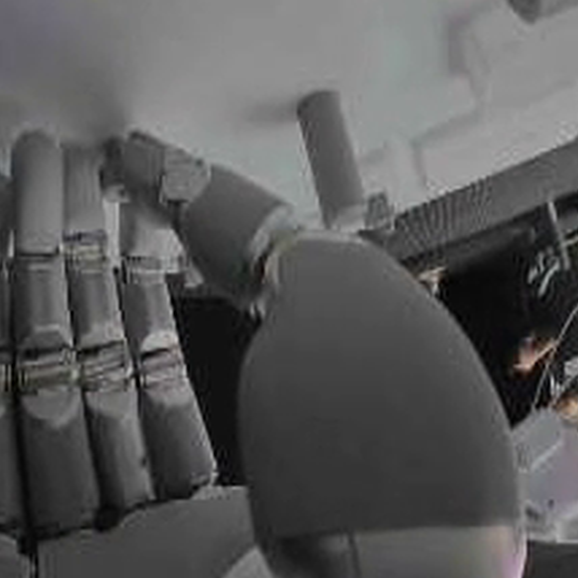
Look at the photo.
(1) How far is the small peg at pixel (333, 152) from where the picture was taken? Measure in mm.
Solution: About 121 mm.
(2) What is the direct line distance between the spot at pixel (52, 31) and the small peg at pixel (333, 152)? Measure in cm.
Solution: 9.1 cm
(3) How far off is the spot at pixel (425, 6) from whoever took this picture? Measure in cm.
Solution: About 11.0 cm from the camera.
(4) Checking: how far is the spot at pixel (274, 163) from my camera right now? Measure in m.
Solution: It's roughly 0.182 m from the lens.
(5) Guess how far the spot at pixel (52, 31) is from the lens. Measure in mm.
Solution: About 68 mm from the camera.
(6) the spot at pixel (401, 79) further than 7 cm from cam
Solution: Yes
